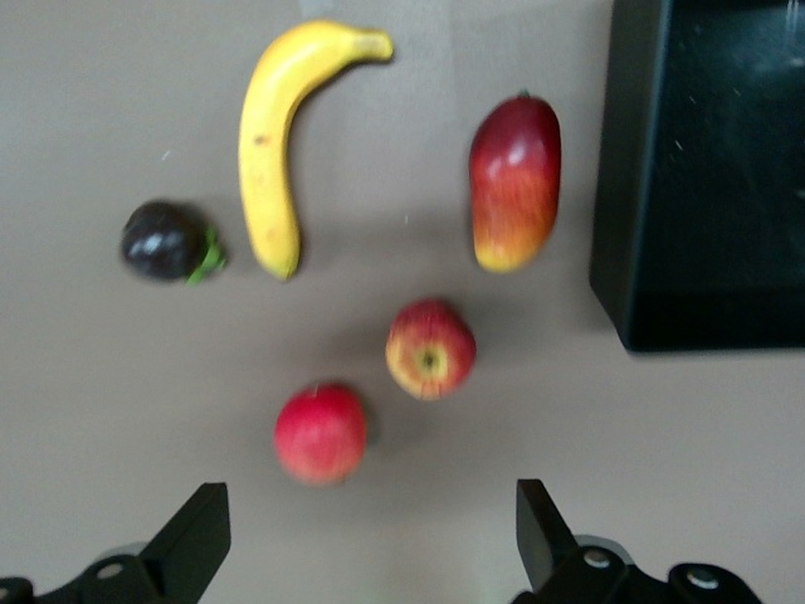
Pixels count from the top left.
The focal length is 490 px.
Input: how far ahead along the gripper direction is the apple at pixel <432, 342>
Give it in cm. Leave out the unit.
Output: 19.9
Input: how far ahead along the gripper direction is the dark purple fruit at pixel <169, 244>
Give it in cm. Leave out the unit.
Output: 18.9
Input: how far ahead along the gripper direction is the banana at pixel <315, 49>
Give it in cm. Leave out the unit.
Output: 17.5
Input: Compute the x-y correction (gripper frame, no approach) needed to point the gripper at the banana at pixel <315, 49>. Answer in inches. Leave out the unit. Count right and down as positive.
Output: -2.0, -8.6
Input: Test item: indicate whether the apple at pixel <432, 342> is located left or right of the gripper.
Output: right
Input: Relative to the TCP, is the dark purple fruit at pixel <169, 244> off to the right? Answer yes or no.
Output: no
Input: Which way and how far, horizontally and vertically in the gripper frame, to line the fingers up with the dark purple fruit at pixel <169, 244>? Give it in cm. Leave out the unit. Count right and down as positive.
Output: -15.9, -9.1
